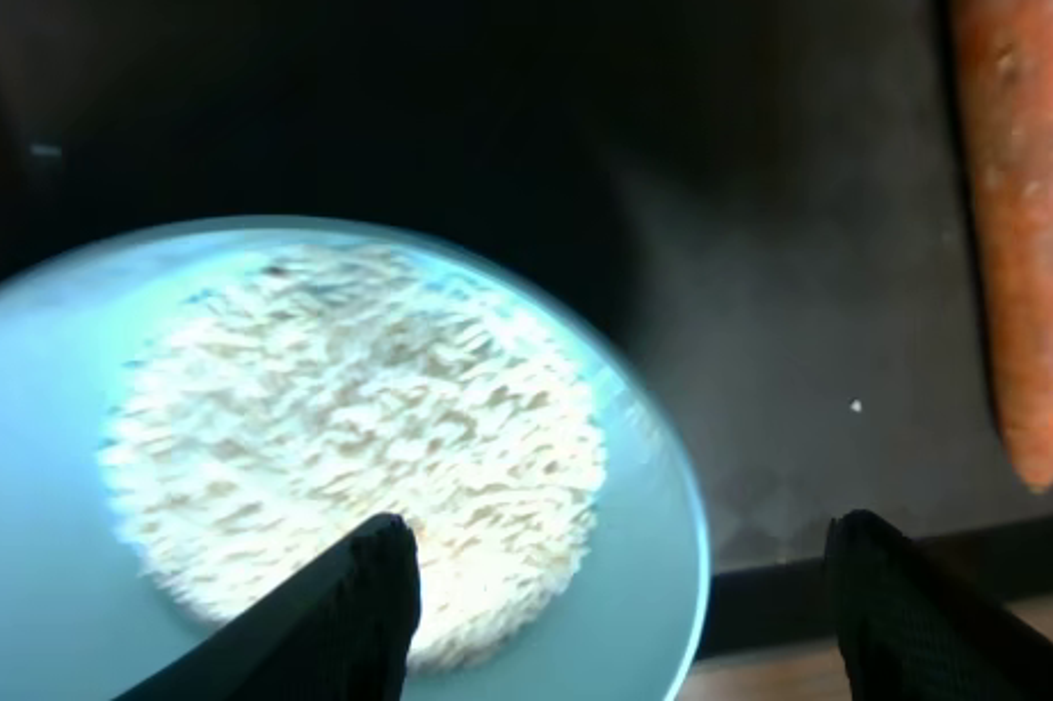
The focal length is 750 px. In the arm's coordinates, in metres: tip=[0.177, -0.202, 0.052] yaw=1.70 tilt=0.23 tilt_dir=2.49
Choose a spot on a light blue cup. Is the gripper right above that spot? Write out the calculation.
Light blue cup: pixel (23, 613)
Spot straight below the gripper: (567, 388)
Offset right in the image ≈ -0.092 m
Offset up in the image ≈ -0.027 m
Image right, in the arm's axes = (cos(yaw), sin(yaw)) = (cos(1.70), sin(1.70)) = (-0.129, 0.992)
Image up, in the arm's axes = (-sin(yaw), cos(yaw)) = (-0.992, -0.129)
Move = offset right × image right + offset up × image up = -0.092 × (-0.129, 0.992) + (-0.027) × (-0.992, -0.129) = (0.039, -0.088) m
Goal = tip + move = (0.177, -0.202) + (0.039, -0.088) = (0.216, -0.290) m
Length of the move = √(0.039² + (-0.088)²) = 0.096 m
Lined up (within 0.02 m)? 0.096 ≥ 0.02, so no
